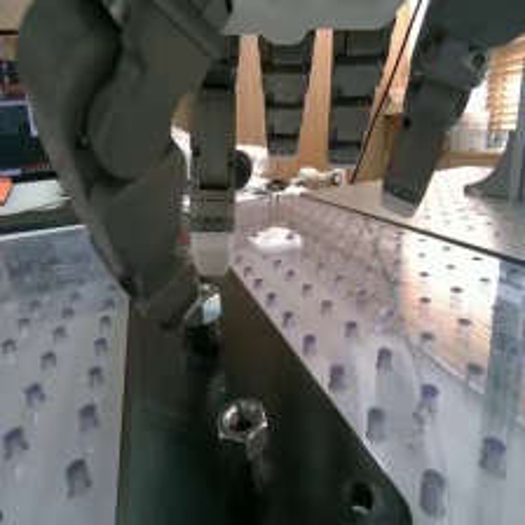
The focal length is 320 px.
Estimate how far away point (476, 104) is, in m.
2.549
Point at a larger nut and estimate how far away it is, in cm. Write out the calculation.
Location: (242, 425)
Opposite edges: (219, 430), (266, 430)
Size in the image = 266 - 219 = 47 px
Real size ~ 1.2 cm
Depth = focal length * real size / size in the image = 320 * 1.2 / 47 = 8.2 cm
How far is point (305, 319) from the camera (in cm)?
17.4
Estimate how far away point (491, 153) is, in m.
2.328
